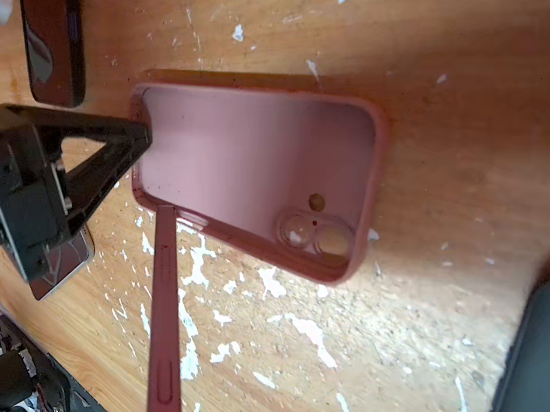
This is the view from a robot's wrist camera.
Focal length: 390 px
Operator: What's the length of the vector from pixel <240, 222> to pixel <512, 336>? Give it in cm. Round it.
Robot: 12 cm
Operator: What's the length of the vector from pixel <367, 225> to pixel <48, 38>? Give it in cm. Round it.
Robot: 26 cm
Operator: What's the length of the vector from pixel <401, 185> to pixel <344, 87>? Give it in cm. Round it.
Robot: 4 cm
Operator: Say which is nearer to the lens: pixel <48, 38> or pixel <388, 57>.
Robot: Pixel <388, 57>
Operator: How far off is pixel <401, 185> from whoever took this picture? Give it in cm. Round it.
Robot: 17 cm
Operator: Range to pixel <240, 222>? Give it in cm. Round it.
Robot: 22 cm
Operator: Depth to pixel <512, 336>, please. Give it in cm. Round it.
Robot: 16 cm
